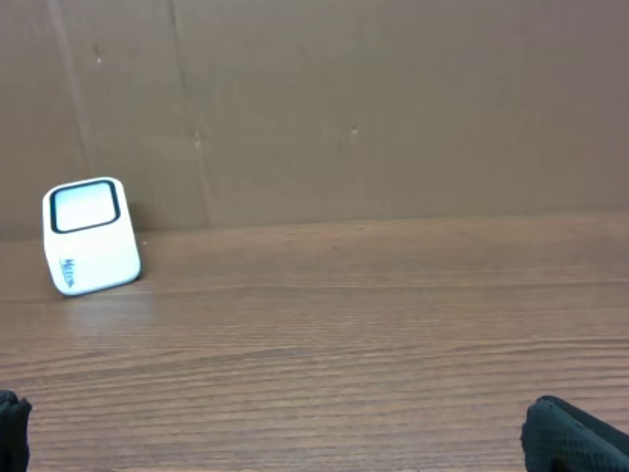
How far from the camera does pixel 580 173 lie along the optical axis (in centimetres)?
60.3

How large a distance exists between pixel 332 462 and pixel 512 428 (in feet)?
0.387

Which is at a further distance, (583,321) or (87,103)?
(87,103)

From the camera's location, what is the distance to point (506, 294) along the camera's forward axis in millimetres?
465

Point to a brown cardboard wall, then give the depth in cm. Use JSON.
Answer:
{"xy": [416, 89], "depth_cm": 56.9}

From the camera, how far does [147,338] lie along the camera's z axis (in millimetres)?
438

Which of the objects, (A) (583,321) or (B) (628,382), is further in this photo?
(A) (583,321)

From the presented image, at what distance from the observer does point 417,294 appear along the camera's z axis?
47.5 cm

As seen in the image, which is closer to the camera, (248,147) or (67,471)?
(67,471)

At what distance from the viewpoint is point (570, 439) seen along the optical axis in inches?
3.25

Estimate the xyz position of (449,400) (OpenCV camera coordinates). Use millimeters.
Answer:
(93, 114, 347)

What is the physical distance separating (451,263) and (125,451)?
0.354m

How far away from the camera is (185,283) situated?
0.524 m

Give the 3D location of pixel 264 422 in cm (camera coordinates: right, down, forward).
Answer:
(-3.4, 12.8, 33.9)

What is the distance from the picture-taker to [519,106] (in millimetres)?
572

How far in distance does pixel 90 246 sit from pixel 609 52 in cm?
58.6

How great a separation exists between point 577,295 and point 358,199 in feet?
0.894

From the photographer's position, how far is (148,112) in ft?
1.951
